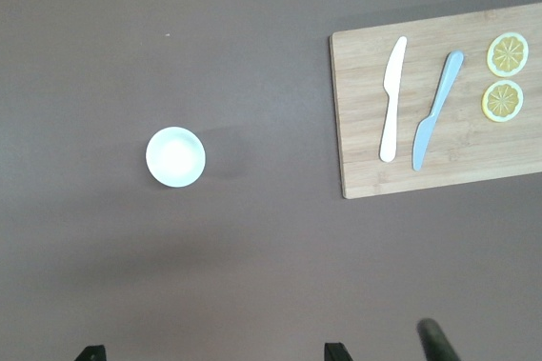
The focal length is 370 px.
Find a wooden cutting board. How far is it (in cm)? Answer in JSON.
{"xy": [461, 137], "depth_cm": 54.4}
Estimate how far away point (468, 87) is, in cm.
52.9
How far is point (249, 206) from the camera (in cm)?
56.9
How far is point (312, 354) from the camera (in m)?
0.620
